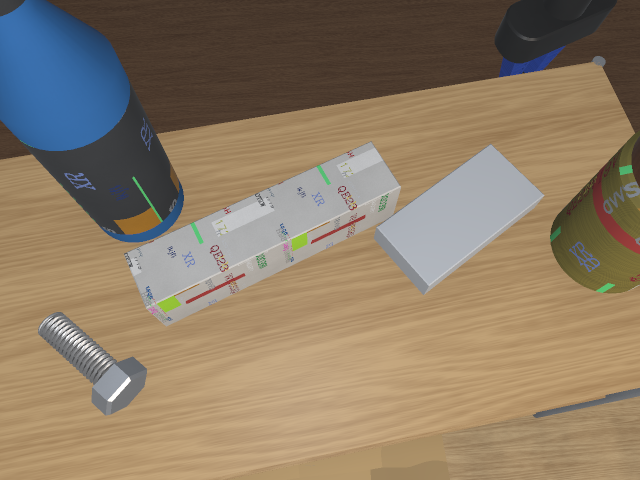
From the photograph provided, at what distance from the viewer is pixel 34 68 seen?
242mm

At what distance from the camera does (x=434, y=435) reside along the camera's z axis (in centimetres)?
69.7

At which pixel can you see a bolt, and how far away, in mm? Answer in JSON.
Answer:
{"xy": [95, 364], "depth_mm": 339}

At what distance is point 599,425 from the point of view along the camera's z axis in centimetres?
71.3

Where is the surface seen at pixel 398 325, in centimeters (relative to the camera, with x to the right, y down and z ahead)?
(5.4, 5.9, 37.1)

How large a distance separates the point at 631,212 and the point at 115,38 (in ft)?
5.84

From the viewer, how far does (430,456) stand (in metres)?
0.70

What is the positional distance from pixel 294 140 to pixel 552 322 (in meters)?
0.23

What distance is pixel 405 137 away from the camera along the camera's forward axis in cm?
42.9

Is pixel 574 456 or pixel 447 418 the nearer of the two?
pixel 447 418

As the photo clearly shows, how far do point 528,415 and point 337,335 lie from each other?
0.46m

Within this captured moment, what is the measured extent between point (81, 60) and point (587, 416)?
2.395 feet

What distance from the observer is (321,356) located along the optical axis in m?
0.36

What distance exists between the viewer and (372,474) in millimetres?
690

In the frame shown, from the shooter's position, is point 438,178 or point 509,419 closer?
point 438,178

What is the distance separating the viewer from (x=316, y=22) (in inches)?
69.44

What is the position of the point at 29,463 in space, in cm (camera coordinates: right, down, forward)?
(-18.1, 14.0, 33.8)

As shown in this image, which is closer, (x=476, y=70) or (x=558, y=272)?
(x=558, y=272)
